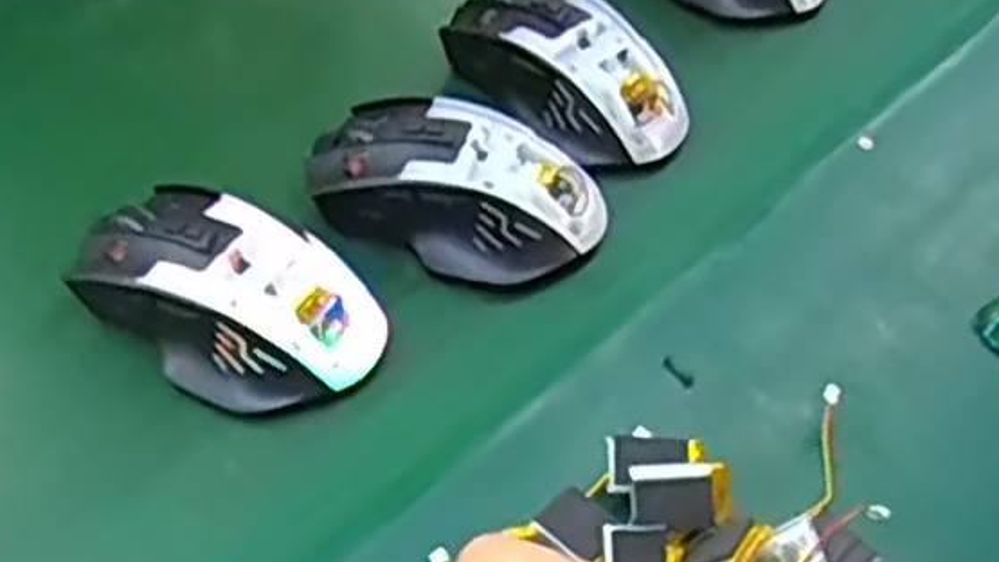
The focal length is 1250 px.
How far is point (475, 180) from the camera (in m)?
0.47
